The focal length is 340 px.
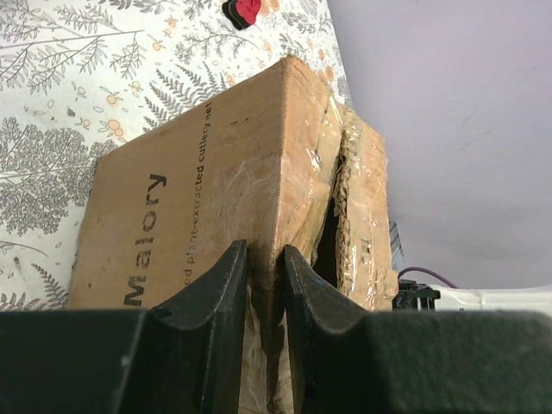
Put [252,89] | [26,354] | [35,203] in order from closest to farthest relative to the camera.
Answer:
[26,354] → [252,89] → [35,203]

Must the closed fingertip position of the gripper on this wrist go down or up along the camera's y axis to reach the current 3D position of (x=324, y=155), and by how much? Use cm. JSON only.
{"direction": "up", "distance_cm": 4.4}

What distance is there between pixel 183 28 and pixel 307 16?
0.315 m

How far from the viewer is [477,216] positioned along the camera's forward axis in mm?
702

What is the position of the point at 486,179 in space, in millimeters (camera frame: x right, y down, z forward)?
(434, -61, 670)

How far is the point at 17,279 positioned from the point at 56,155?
100mm

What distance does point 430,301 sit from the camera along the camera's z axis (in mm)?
507

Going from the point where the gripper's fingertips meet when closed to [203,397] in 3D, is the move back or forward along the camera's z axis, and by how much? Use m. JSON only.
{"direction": "back", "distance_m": 0.091}

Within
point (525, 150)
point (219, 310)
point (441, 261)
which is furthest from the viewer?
point (441, 261)

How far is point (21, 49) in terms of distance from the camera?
0.856 ft

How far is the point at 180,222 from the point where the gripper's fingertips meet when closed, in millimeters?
53

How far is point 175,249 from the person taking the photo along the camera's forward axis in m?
0.174

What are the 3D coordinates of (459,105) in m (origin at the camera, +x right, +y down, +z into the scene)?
(0.371, -0.204, 0.654)

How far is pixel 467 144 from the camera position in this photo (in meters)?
0.668

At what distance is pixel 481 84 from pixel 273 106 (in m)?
0.646

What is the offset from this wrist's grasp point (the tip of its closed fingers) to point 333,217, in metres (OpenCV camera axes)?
(0.033, -0.014, 0.019)

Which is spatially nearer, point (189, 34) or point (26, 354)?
point (26, 354)

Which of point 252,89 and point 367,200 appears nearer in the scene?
point 252,89

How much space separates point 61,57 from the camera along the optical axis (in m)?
0.283

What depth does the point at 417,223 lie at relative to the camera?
2.564 ft

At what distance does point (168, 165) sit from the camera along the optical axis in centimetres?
19.5

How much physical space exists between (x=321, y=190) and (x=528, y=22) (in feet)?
2.128

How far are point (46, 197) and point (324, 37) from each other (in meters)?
0.585

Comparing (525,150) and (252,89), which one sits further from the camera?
(525,150)

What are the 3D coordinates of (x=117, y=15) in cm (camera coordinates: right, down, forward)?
(-14.8, -18.9, 32.6)

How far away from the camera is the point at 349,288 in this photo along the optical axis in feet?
0.528

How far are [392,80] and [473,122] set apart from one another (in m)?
0.180
